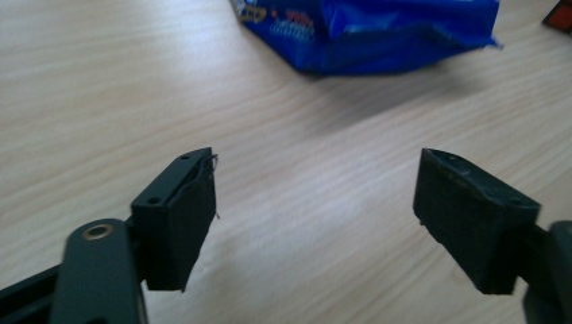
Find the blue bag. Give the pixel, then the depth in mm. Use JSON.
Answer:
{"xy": [378, 30], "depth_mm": 144}

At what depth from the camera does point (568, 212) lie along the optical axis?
5.61 inches

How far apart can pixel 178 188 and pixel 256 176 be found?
7.1cm

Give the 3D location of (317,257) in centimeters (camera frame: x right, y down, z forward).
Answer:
(1.3, 4.0, 12.3)

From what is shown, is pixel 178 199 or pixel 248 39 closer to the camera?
pixel 178 199

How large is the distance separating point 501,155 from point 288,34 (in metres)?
0.139

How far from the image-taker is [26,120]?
0.149 meters

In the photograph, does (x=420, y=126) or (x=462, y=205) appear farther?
(x=420, y=126)

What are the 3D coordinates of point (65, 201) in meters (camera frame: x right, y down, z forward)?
(-0.097, 0.018, 0.128)

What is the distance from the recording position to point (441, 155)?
0.287 feet

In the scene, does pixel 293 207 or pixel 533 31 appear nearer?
pixel 293 207

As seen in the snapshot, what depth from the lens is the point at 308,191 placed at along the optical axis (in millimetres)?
139

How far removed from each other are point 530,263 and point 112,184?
151 mm

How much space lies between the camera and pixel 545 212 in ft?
0.465

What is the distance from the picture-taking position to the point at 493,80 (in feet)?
0.630

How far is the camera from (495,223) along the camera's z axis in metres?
0.065

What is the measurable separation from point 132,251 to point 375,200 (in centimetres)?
10.7

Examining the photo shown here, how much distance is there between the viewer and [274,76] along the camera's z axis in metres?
0.179
